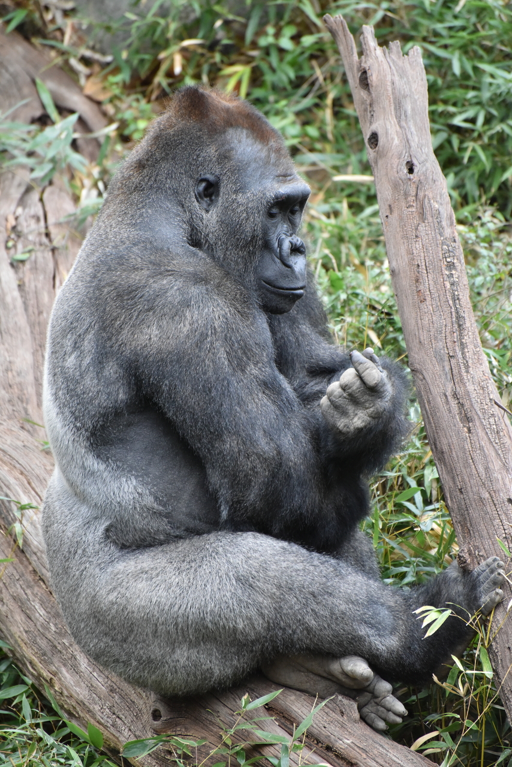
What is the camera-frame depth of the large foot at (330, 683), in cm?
945.0
